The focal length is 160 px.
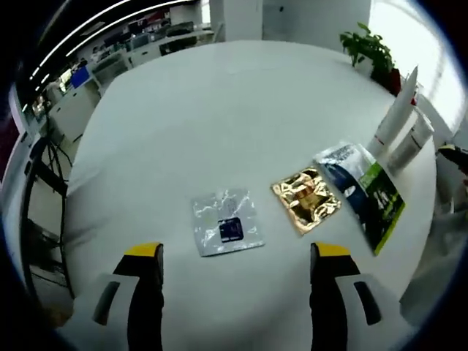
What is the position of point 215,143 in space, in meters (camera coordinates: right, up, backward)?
(-0.029, 0.042, -0.206)

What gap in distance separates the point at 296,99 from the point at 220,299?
0.34 meters

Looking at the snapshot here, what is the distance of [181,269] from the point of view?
4.83 inches

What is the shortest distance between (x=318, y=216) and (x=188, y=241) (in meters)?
0.14

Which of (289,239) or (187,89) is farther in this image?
(187,89)

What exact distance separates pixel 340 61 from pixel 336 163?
1.00 metres

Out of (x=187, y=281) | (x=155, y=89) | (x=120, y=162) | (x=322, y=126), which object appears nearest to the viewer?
(x=187, y=281)

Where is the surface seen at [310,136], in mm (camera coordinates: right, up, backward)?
(111, 57, -211)

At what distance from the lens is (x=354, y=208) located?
0.14 meters

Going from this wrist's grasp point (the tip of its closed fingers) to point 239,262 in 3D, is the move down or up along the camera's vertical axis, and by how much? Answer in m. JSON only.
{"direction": "down", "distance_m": 0.031}

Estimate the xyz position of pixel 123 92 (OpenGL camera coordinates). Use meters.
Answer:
(-0.368, 0.264, -0.351)

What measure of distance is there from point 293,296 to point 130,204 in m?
0.21

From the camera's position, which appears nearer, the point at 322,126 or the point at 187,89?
the point at 322,126

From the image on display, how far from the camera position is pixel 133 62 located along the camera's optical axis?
1.25 meters

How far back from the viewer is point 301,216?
0.15 metres

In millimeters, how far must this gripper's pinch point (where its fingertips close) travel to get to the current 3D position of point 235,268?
36

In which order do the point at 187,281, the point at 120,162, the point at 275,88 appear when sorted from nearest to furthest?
1. the point at 187,281
2. the point at 120,162
3. the point at 275,88

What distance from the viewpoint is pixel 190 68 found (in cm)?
39.3

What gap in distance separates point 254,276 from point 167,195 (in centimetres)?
12.7

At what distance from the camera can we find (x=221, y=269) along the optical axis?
0.12 metres

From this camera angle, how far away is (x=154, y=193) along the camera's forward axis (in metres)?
0.17

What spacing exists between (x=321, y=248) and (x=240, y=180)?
114 millimetres

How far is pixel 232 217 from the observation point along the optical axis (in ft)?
0.50

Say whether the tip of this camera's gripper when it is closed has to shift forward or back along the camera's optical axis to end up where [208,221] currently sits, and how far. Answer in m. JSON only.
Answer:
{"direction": "forward", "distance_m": 0.026}

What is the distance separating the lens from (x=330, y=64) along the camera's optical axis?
49.8 centimetres

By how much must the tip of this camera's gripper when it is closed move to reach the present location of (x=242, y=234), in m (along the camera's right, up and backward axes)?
(0.008, -0.007, -0.018)

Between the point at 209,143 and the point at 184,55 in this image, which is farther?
the point at 184,55
